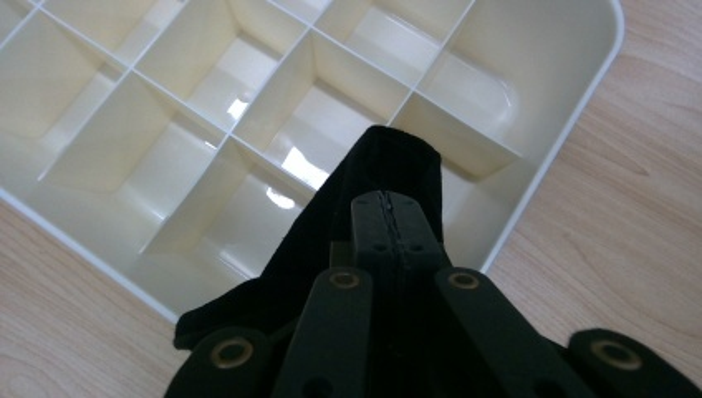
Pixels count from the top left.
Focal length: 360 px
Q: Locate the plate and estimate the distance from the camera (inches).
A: This photo doesn't show any plate.
Q: Give a pixel on the tray, and its distance along the optical axis in inches.
A: (580, 106), 5.2 in
Q: quick q: the surface at (568, 287) under 3 in from the cam?
A: No.
